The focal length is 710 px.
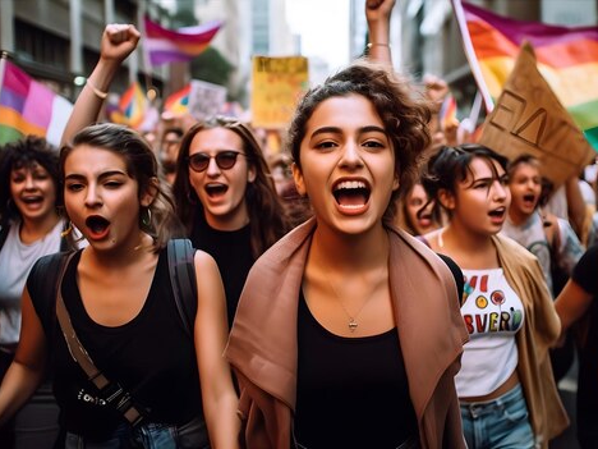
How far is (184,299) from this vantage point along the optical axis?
8.60ft

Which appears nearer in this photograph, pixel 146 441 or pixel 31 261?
pixel 146 441

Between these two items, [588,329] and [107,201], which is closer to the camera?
[107,201]

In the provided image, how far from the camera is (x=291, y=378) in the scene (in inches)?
83.0

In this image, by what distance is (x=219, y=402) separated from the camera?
2499mm

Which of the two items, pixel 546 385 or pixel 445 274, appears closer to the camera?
pixel 445 274

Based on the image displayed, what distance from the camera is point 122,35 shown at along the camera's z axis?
146 inches

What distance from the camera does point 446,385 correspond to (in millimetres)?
2208

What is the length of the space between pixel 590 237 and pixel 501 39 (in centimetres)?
191

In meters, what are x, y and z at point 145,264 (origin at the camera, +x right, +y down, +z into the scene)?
(-0.59, 0.15, 2.75)

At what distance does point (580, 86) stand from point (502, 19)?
0.92 metres

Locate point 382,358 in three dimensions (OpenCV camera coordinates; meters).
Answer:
(0.26, 0.41, 2.16)

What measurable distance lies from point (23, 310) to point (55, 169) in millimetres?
1642

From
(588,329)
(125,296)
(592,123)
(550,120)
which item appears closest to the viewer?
(125,296)

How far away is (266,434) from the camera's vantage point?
7.29 ft

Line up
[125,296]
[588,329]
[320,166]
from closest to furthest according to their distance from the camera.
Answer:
1. [320,166]
2. [125,296]
3. [588,329]

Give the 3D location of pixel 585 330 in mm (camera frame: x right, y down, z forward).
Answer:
(1464, 542, 3540)

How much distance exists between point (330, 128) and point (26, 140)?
2.74m

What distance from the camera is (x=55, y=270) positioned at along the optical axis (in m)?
2.77

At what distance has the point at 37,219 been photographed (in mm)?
4133

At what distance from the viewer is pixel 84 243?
167 inches

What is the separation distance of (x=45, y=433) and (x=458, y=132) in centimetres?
549

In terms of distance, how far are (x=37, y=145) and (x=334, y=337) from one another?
2.75 metres
